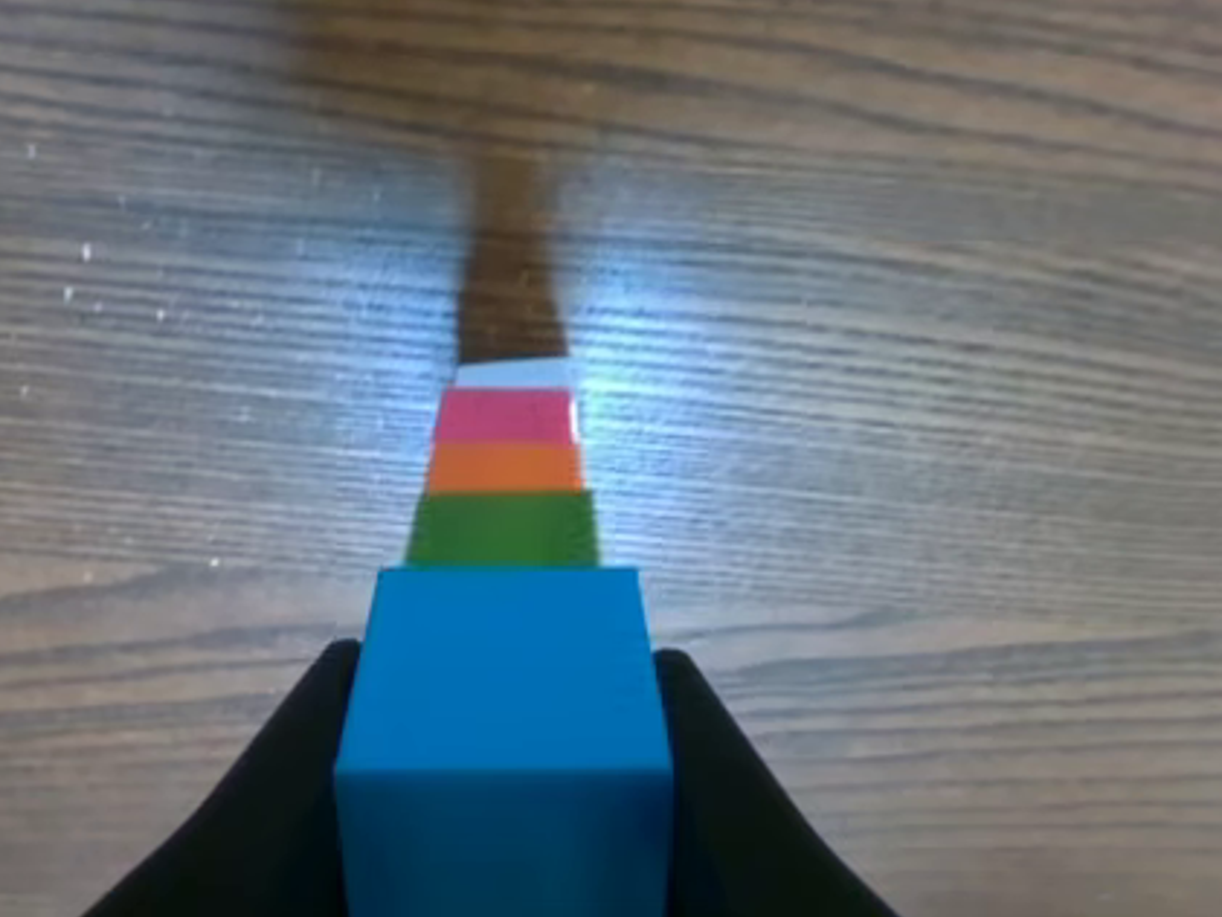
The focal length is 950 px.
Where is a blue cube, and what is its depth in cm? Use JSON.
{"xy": [506, 747], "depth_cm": 7.4}
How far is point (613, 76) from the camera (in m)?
0.191
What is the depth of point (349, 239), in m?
0.204
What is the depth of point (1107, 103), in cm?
19.3
